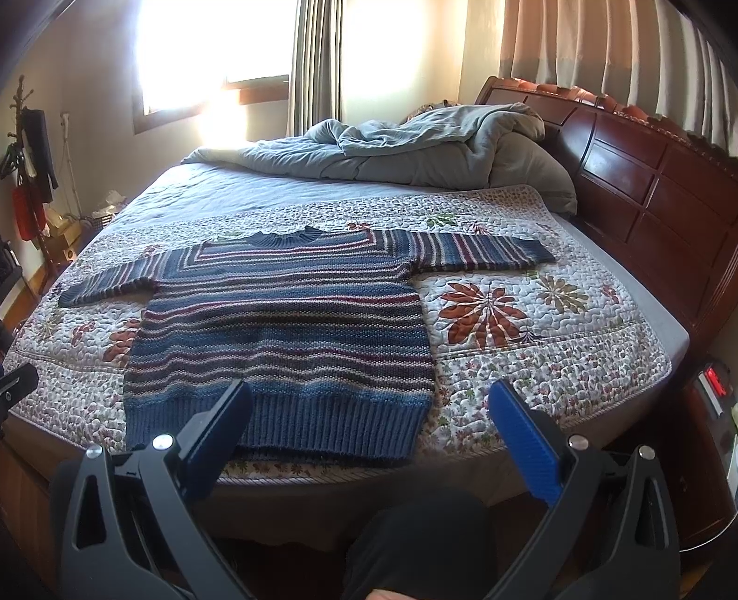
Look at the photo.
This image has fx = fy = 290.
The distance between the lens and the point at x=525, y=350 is 0.413 meters.
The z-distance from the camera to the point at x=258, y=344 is 0.400 meters.
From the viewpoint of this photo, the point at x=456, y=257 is 0.590 meters away.
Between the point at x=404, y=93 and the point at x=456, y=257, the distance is 1.952 meters.
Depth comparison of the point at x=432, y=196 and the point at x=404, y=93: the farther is the point at x=404, y=93.
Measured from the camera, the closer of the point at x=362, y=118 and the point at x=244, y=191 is the point at x=244, y=191.
